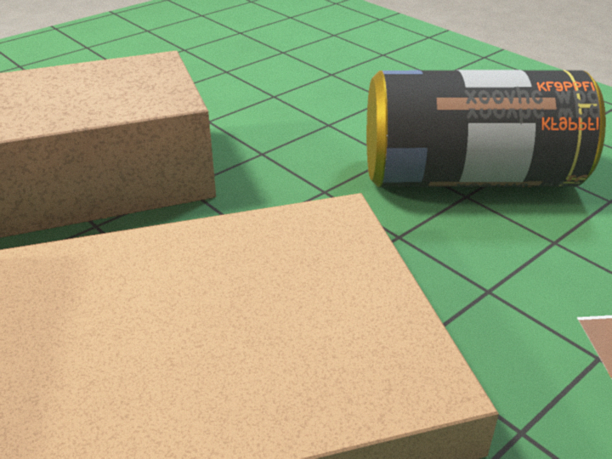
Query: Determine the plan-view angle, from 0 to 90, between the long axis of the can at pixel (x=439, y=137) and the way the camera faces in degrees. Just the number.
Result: 89
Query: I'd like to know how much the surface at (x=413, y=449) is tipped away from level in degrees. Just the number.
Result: 90
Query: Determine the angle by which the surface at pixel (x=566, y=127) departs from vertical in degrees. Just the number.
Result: 31
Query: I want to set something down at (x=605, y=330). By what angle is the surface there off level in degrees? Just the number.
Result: 0
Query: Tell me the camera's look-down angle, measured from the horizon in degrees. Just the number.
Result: 37
